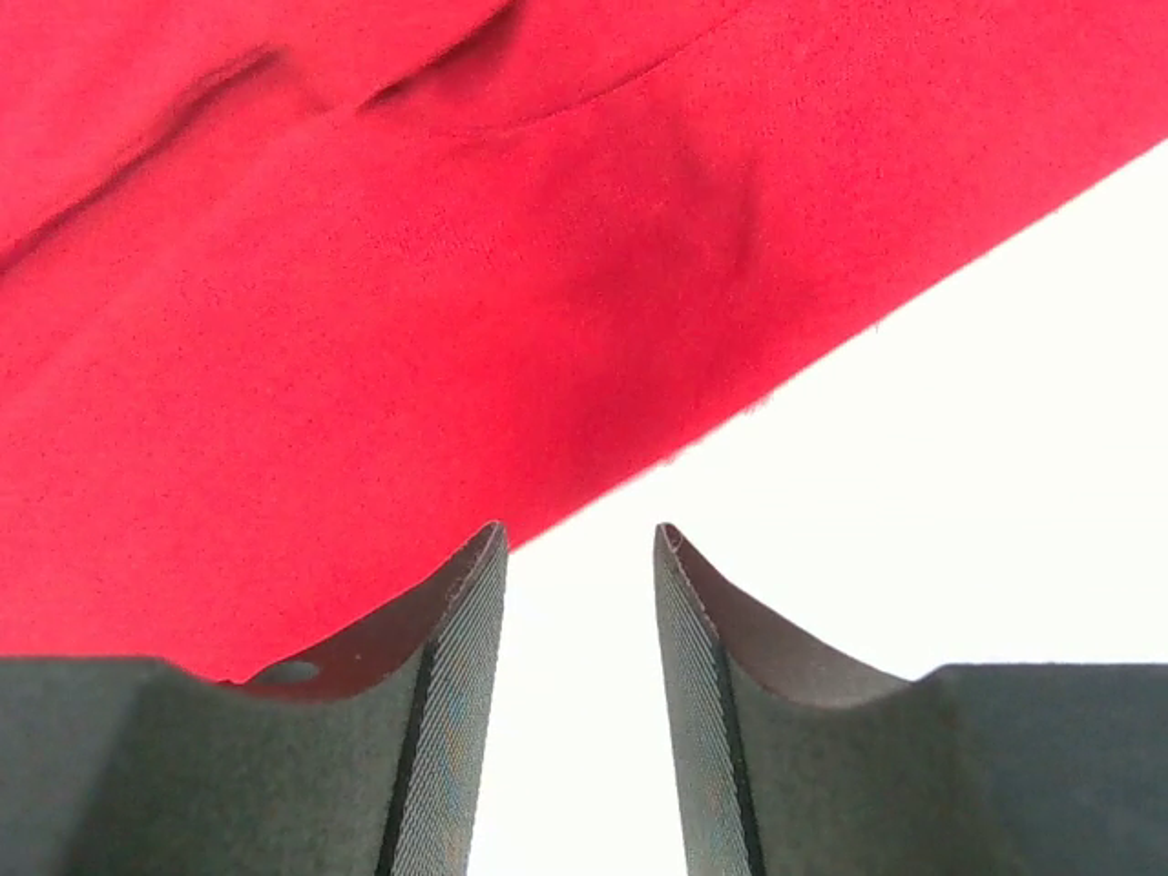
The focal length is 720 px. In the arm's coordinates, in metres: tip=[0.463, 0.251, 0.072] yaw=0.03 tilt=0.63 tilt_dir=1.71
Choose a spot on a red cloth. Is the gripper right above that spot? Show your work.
Red cloth: at (371, 281)
Going straight down, the gripper lands at: (598, 462)
Gap right in the image ≈ -0.065 m
Gap up in the image ≈ 0.051 m
Image right, in the arm's axes = (cos(yaw), sin(yaw)) = (cos(0.03), sin(0.03)) = (1.000, 0.030)
Image up, in the arm's axes = (-sin(yaw), cos(yaw)) = (-0.030, 1.000)
Move = gap right × image right + gap up × image up = -0.065 × (1.000, 0.030) + 0.051 × (-0.030, 1.000) = (-0.067, 0.049) m
Goal = tip + move = (0.463, 0.251) + (-0.067, 0.049) = (0.396, 0.300) m
Length of the move = √((-0.067)² + 0.049²) = 0.083 m
Lined up (within 0.02 m)? 0.083 ≥ 0.02, so no
